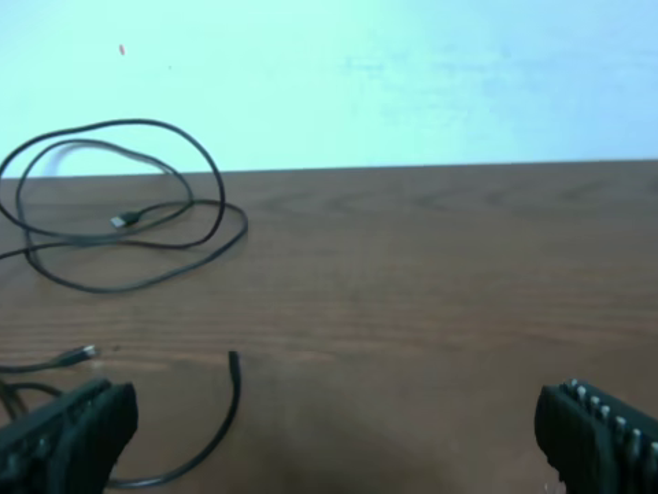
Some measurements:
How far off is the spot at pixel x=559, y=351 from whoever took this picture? 14.5 inches
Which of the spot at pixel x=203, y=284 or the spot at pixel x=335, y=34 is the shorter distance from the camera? the spot at pixel x=203, y=284
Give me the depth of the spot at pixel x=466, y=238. 19.9 inches
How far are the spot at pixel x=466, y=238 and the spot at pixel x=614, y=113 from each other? 13.2 inches
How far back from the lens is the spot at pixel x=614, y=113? 24.7 inches
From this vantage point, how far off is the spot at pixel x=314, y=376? 13.9 inches
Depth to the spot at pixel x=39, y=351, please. 14.9 inches
